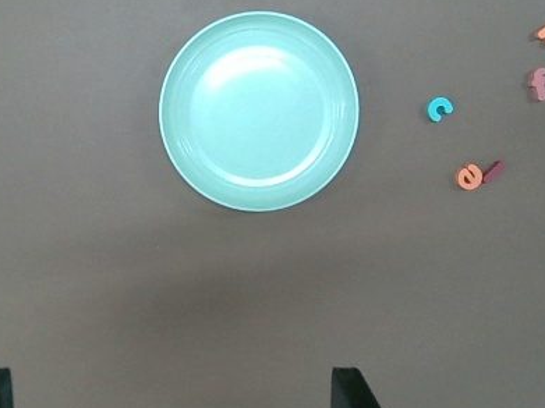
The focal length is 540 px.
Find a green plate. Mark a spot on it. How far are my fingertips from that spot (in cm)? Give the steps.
Where the fingertips would meet: at (173, 380), depth ≈ 16.4 cm
Green plate: at (259, 112), depth ≈ 54.8 cm
Forward = object depth − fingertip depth = 54.8 − 16.4 = 38.4 cm
Right of the fingertips ≈ 6.3 cm
Down from the fingertips ≈ -12.7 cm
Straight-line distance = √(forward² + right² + down²) = √(38.4² + 6.3² + (-12.7)²) = 40.9 cm
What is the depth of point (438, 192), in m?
0.567
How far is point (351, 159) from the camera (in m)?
0.563
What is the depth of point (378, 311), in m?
0.584
